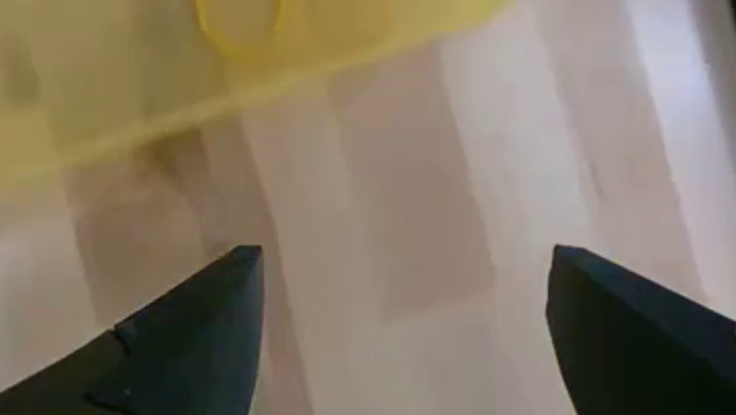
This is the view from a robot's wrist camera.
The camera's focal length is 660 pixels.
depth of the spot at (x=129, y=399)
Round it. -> About 6 cm
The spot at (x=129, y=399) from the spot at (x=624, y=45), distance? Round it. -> About 25 cm
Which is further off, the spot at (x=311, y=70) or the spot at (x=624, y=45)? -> The spot at (x=624, y=45)
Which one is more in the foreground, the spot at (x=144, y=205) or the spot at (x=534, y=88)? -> The spot at (x=144, y=205)
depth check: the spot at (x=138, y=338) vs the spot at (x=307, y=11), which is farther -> The spot at (x=307, y=11)
